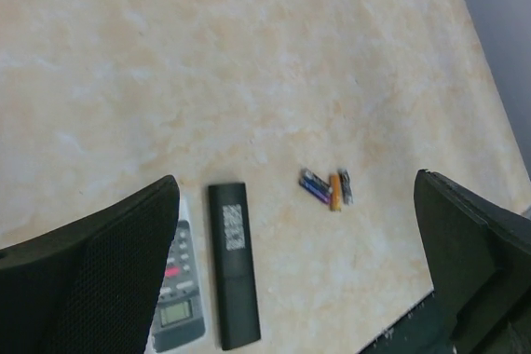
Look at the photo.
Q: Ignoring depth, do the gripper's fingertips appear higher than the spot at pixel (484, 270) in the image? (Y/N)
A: Y.
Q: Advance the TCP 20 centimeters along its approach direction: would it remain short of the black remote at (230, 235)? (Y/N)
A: N.
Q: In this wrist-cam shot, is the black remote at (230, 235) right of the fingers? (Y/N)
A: N.
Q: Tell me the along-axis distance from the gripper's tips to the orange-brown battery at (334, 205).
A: Roughly 6.3 inches.
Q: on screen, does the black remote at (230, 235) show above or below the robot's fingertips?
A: The black remote at (230, 235) appears below the robot's fingertips in the 2D image.
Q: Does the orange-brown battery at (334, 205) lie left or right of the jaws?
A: I'd say right.
